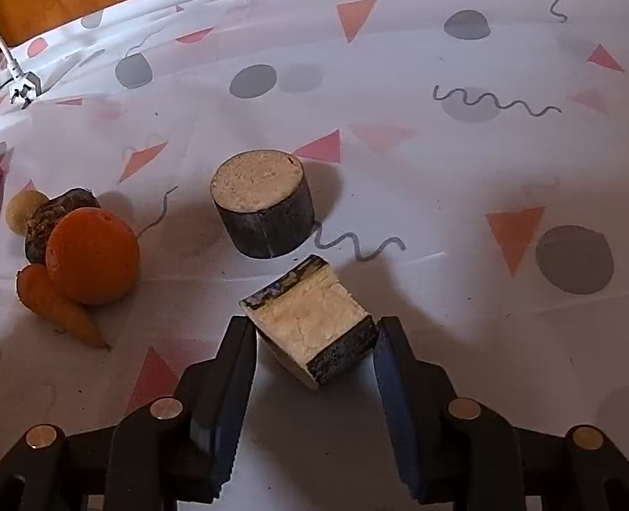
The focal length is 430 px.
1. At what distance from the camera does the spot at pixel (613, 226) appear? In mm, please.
132 millimeters
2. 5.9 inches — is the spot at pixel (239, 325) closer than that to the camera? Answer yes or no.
Yes
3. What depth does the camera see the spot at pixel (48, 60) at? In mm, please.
370 millimeters
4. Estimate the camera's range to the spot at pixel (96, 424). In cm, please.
12.6 centimeters
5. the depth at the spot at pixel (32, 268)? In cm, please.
15.3 centimeters
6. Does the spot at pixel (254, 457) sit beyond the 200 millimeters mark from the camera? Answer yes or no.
No
